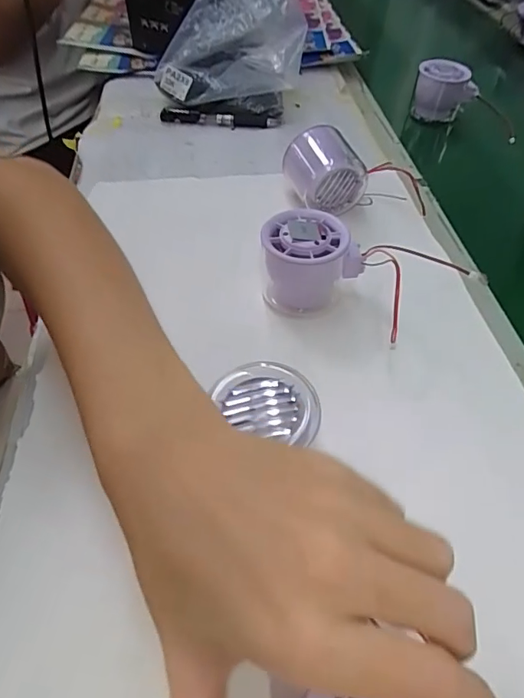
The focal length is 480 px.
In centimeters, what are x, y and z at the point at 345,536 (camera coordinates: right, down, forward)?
(2.5, 5.6, 14.5)

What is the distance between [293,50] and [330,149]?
7.65 inches

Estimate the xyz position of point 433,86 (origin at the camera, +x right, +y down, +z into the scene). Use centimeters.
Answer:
(20.3, -30.9, 55.7)

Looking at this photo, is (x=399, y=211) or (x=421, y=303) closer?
(x=421, y=303)

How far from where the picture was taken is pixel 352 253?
0.326 metres

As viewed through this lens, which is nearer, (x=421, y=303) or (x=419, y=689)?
(x=419, y=689)

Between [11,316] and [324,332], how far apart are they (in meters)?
1.146

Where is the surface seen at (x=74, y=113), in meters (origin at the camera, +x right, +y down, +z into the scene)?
(-0.364, -0.460, 0.908)

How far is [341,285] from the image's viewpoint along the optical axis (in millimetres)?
343

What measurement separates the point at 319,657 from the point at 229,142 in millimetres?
498

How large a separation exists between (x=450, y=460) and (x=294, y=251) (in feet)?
0.529

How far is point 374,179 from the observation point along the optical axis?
0.434 m

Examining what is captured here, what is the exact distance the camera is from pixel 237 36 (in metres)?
0.533

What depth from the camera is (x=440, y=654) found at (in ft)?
0.449

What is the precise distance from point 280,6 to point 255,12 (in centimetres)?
2.7

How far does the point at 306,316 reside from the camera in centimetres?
33.7

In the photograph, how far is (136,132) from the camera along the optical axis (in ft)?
1.694

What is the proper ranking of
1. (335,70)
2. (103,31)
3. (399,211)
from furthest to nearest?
1. (103,31)
2. (335,70)
3. (399,211)

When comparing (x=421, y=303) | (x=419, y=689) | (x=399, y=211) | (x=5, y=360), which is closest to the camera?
(x=419, y=689)

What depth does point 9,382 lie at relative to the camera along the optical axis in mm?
1196

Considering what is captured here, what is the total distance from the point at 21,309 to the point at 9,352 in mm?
138

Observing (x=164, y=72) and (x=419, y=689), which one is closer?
(x=419, y=689)

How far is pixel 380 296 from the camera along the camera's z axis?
0.344 meters
